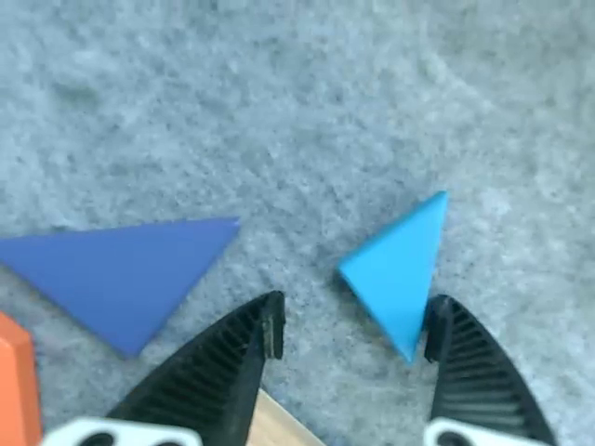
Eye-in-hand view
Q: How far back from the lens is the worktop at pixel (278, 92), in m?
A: About 0.109 m.
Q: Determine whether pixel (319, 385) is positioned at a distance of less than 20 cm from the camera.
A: Yes.
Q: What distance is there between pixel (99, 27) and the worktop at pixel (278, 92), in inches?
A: The distance is about 1.9 in.
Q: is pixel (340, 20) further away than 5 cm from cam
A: Yes.
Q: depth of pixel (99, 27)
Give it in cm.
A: It's about 10.6 cm away.
